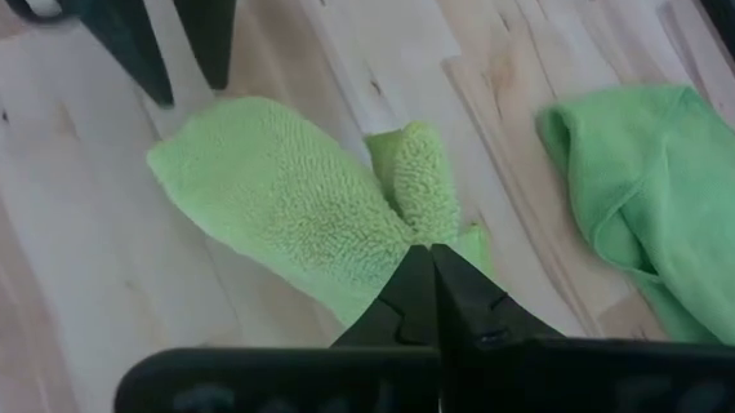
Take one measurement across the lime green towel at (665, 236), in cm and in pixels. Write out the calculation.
Actual size ≈ 18.0 cm
Edge pixels: (665, 87), (665, 325)
Size in the image = 325 - 87 = 238 px
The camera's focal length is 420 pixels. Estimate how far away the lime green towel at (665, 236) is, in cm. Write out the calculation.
Depth = focal length * actual size / size in the image = 420 * 18.0 / 238 = 31.8 cm
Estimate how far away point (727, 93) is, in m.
0.35
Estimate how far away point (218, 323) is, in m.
0.26
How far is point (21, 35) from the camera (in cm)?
26.4
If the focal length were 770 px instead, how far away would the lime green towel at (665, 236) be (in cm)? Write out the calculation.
Depth = focal length * actual size / size in the image = 770 * 18.0 / 238 = 58.2 cm
